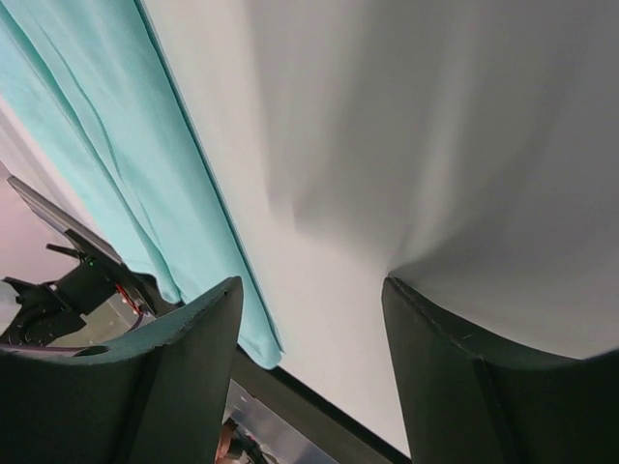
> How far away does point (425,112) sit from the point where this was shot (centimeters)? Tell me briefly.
Depth: 10.6 cm.
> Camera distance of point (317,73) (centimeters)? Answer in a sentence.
I'd say 12.1 cm.
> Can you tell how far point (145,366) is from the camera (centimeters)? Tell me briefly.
About 6.9 cm from the camera.
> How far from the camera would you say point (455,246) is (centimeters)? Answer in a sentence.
Point (455,246) sits about 12.5 cm away.
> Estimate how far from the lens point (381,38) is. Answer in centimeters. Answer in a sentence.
That's 10.1 cm.
